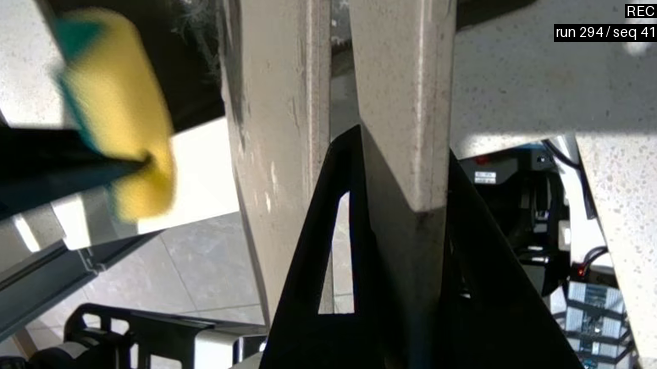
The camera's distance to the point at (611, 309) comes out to 104.4 centimetres.
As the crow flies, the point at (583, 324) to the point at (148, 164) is 104.9 centimetres.
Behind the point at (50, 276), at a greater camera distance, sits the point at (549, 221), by 39.9 centimetres.
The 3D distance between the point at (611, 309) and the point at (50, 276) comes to 99.0 centimetres.
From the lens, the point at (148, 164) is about 29.6 centimetres away.
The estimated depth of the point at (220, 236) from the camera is 203.1 centimetres.
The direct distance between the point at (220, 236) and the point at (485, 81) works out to 170.7 centimetres.
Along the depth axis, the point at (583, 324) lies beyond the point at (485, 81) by 66.3 centimetres.
